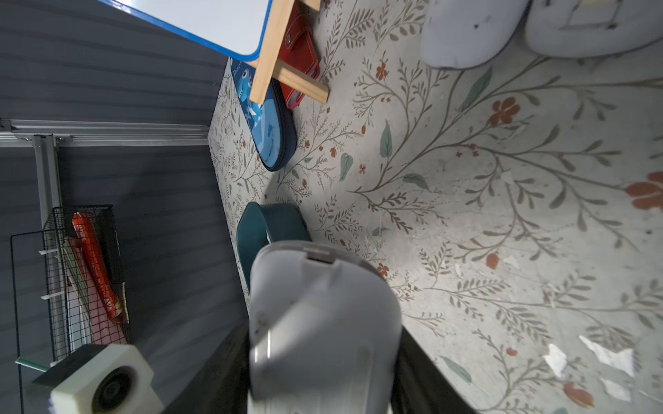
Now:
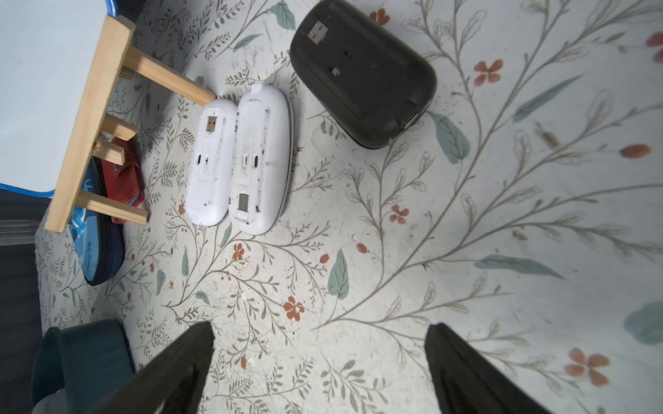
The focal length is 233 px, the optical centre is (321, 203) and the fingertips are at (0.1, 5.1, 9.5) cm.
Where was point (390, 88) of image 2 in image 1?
out of view
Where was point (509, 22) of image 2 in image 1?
out of view
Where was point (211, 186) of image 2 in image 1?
out of view
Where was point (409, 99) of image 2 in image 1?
out of view
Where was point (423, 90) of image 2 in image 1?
out of view
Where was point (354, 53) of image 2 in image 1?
out of view
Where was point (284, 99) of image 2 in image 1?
out of view
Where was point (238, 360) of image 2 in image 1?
[481, 257]
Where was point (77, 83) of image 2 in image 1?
out of view
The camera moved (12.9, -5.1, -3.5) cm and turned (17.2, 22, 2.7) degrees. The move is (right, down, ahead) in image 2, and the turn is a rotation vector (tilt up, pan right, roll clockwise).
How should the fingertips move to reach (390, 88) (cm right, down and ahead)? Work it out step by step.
Match in image 1: out of view, so can't triangulate
Estimated depth ≈ 12.7 cm
Right of the camera ≈ 3.8 cm
Down from the camera ≈ -5.8 cm
From the fingertips = (right, down, depth) - fingertips = (3.8, -5.8, 12.7) - (0.1, 5.1, 9.5) = (3.7, -10.9, 3.2) cm
Would closing now pinch that exact spot? no
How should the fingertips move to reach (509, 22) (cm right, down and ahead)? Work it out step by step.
Match in image 1: out of view, so can't triangulate
Estimated depth ≈ 12.5 cm
Right of the camera ≈ 10.2 cm
Down from the camera ≈ -9.1 cm
From the fingertips = (right, down, depth) - fingertips = (10.2, -9.1, 12.5) - (0.1, 5.1, 9.5) = (10.1, -14.2, 3.0) cm
Would closing now pinch that exact spot? no
